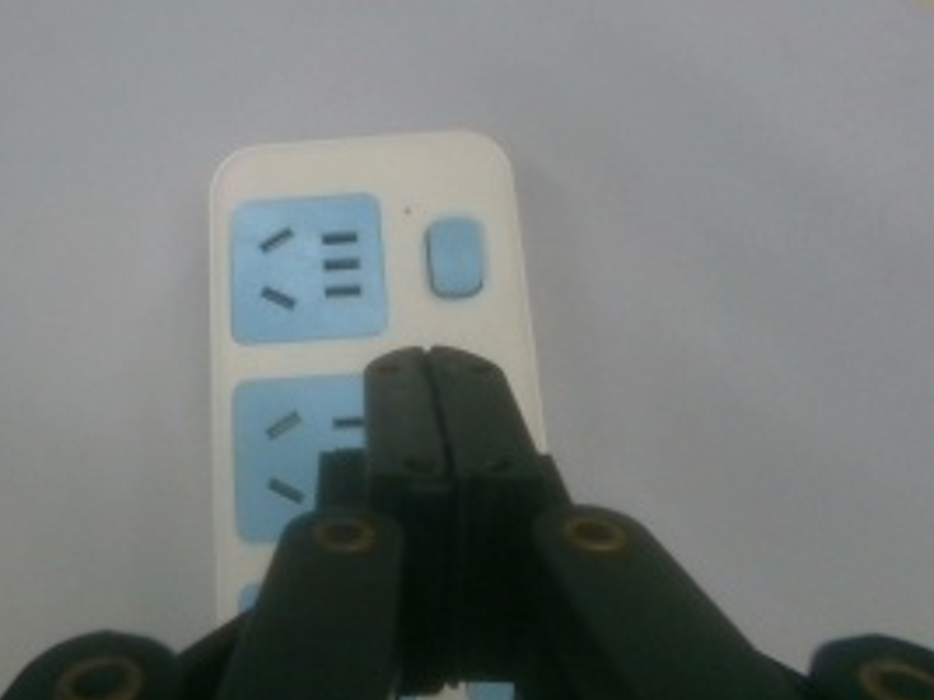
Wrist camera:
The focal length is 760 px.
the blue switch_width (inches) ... 0.5
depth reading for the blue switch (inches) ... 6.8
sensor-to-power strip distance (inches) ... 6.8
